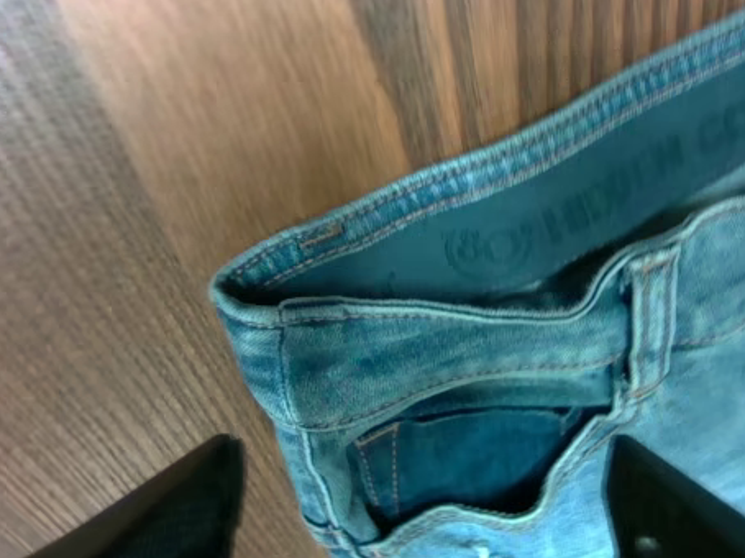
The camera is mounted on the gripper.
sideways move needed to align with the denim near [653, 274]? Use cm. right 6.1 cm
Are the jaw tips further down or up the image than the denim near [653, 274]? down
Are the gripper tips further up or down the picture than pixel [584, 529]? up
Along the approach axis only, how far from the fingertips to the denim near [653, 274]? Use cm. approx. 5.5 cm
